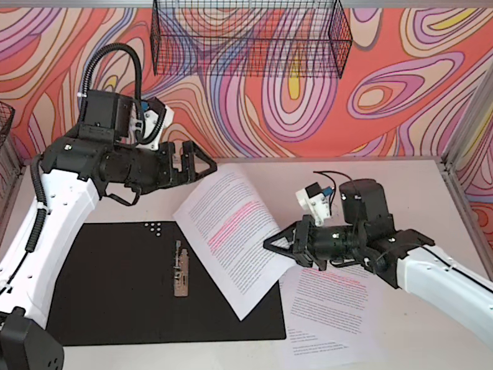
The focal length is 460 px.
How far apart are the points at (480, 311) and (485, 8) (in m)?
0.763
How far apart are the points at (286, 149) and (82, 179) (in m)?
0.812
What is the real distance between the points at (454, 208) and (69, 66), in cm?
100.3
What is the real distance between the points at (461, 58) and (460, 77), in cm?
5.4
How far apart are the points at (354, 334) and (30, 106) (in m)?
0.931
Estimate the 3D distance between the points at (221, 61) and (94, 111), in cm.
53.3
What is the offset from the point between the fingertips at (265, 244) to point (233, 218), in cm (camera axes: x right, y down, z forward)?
-5.7, -4.6, 5.9
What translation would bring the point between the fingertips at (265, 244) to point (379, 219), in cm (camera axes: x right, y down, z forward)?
15.5, -5.0, -14.8
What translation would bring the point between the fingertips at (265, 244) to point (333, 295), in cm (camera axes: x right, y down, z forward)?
16.1, 12.2, 14.3
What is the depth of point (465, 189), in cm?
123.1
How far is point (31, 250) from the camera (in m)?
0.489
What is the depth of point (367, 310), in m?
0.952
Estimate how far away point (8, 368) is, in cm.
46.2
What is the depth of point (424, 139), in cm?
125.9
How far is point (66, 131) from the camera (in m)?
1.203
